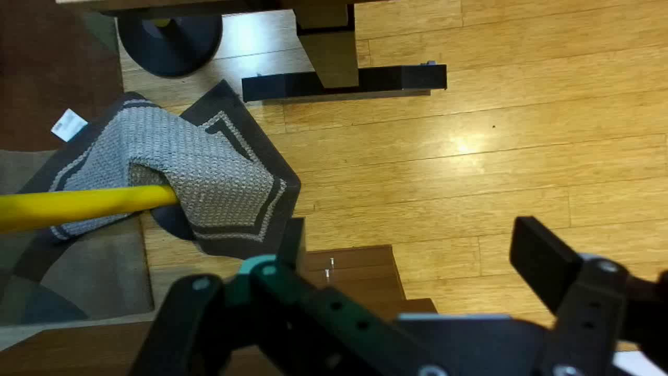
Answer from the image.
(1) What depth would a depth sensor at the camera report for the spot at <25, 58>? Answer in a sentence.
Solution: The distance from the camera to the spot at <25, 58> is 1.34 m.
(2) Along the viewing direction, how far away is the spot at <4, 174>? Answer in a sentence.
Solution: Seen from the camera, the spot at <4, 174> lies at a depth of 1.35 m.
(3) From this vantage point, how far off is the spot at <203, 103>? Answer in a sentence.
Solution: The spot at <203, 103> appears at a camera distance of 1.27 m.
(4) Compute the depth of the spot at <144, 164> in camera coordinates. Answer in a sentence.
Solution: Seen from the camera, the spot at <144, 164> lies at a depth of 1.05 m.
(5) What depth does the camera see the spot at <375, 142> at? Answer in a sentence.
Solution: By my estimate, the spot at <375, 142> is 1.25 m from the camera.
(6) I need to know: is the spot at <475, 78> over 0.53 m from the camera?
Solution: yes
(7) The spot at <144, 164> is how far from the spot at <25, 58>? Reply in plain English.
Solution: Straight-line distance, the spot at <25, 58> to the spot at <144, 164>: 0.74 m.
(8) I'd like to know the distance between the spot at <375, 142> and the spot at <203, 103>. Answer in a sentence.
Solution: The distance from the spot at <375, 142> to the spot at <203, 103> is 0.58 m.
